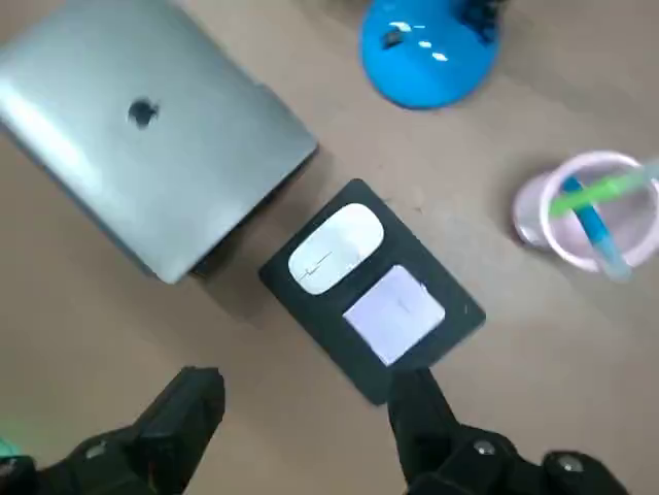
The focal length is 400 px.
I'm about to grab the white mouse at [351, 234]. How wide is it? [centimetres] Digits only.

5.6

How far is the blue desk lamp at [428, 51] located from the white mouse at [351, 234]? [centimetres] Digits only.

20.3

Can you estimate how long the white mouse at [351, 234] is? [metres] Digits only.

0.109

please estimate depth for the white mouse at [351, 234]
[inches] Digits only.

16.3

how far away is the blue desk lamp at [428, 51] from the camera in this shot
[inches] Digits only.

15.9

